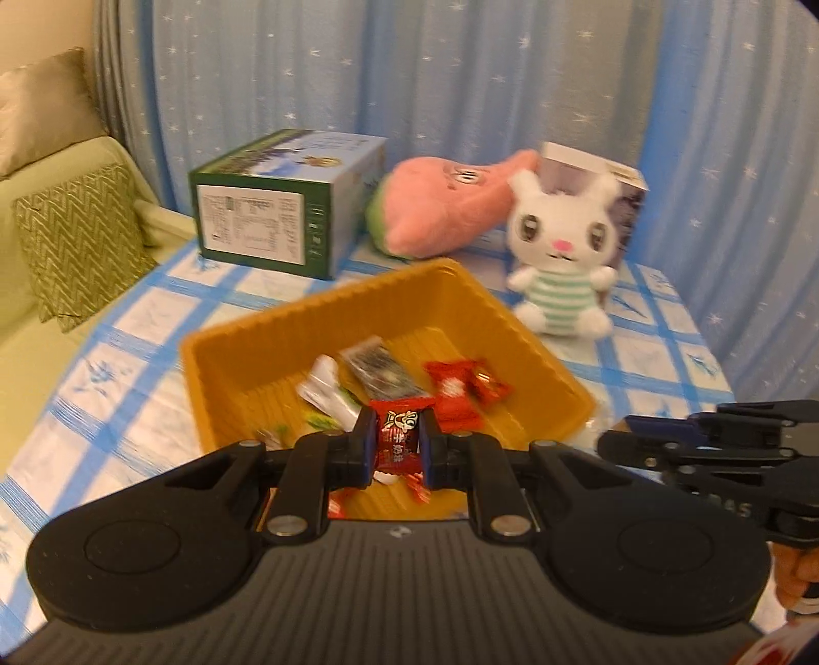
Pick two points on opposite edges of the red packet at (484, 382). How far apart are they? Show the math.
Physical span ~ 3.8 cm
Edge pixels: (471, 369), (500, 400)
Span in pixels = sqrt((500 - 471)**2 + (400 - 369)**2) = 42 px
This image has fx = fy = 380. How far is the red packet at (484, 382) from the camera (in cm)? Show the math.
Distance from the camera = focal length * physical span / span in pixels = 380 * 3.8 / 42 = 34.4 cm
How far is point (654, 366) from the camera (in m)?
0.398
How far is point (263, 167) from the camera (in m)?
0.416
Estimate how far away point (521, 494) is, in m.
0.069
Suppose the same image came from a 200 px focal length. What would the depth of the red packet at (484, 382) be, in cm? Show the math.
Distance from the camera = focal length * physical span / span in pixels = 200 * 3.8 / 42 = 18.1 cm
